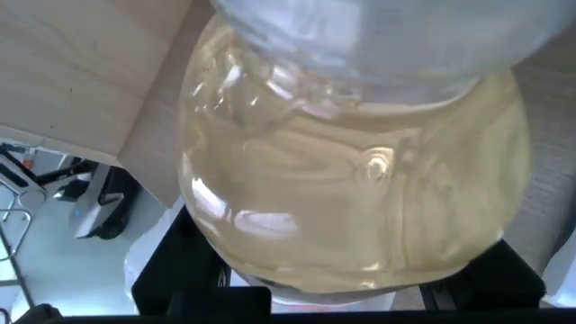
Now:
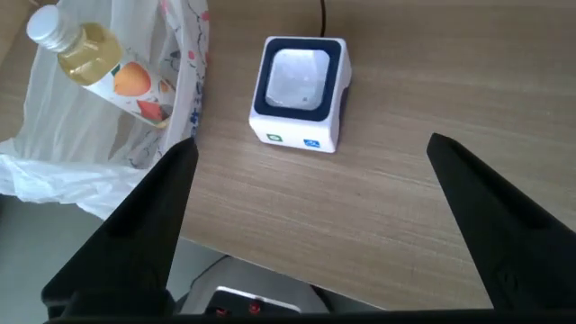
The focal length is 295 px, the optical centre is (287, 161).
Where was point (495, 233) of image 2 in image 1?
on the gripper
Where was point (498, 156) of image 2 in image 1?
out of view
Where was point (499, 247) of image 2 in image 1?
on the gripper
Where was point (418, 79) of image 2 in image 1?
out of view
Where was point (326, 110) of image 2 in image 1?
out of view
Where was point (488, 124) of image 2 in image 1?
out of view
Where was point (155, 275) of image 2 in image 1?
on the gripper
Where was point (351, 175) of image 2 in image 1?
out of view
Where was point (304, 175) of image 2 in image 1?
out of view
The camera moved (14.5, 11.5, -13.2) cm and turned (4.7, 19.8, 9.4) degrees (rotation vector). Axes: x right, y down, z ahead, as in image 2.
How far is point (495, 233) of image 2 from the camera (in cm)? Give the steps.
Match in image 1: it moves with the camera, so can't triangulate
Depth ≈ 8.3 cm
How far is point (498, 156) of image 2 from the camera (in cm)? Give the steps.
Match in image 1: out of view, so can't triangulate
Depth ≈ 32.0 cm
